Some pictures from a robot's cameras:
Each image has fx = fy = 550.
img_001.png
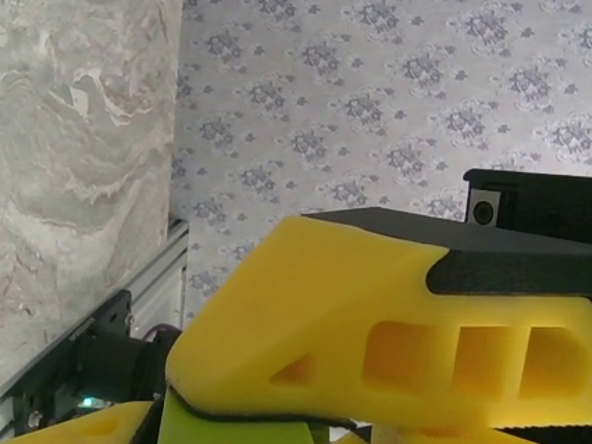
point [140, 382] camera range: 482 mm
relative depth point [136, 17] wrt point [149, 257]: -147 mm
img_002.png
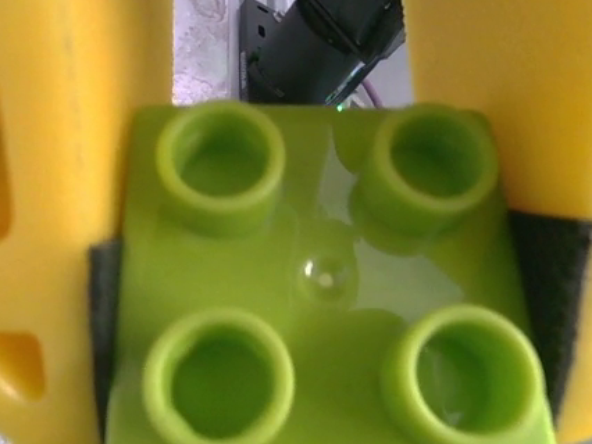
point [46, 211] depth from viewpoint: 32 mm
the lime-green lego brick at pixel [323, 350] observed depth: 39 mm
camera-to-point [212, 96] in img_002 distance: 366 mm
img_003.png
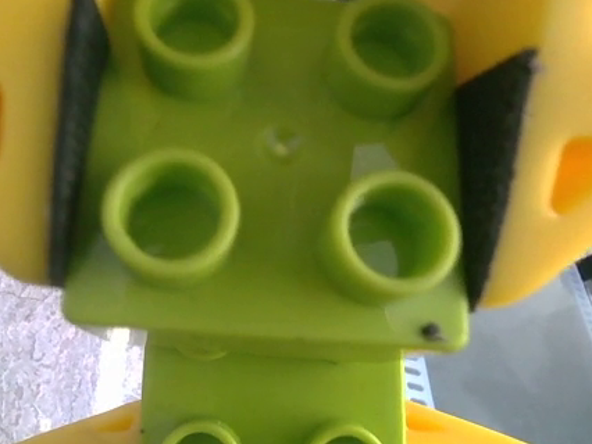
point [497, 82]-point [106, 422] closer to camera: point [497, 82]
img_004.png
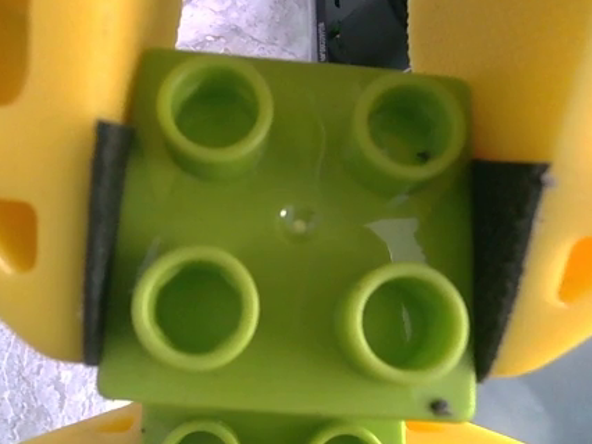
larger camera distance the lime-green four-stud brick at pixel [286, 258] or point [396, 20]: point [396, 20]
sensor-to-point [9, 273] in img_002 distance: 33 mm
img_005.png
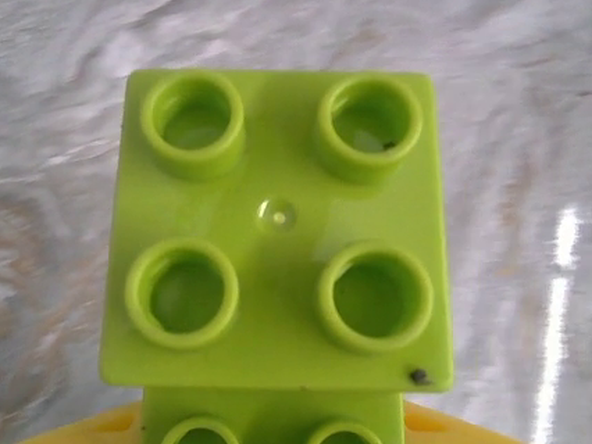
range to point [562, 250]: 296 mm
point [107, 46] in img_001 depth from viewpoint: 469 mm
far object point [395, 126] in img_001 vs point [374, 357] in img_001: point [395, 126] in img_001
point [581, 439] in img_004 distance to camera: 478 mm
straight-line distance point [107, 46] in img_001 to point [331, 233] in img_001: 445 mm
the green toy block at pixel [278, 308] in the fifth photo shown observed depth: 52 mm
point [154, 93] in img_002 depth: 56 mm
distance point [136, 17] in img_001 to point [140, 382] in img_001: 344 mm
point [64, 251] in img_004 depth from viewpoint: 38 mm
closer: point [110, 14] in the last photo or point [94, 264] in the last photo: point [94, 264] in the last photo
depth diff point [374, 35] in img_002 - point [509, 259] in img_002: 288 mm
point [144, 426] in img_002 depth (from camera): 36 mm
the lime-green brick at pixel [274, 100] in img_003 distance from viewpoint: 45 mm
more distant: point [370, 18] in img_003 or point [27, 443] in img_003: point [27, 443] in img_003
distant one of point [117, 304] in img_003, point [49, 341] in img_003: point [49, 341] in img_003
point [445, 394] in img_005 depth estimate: 238 mm
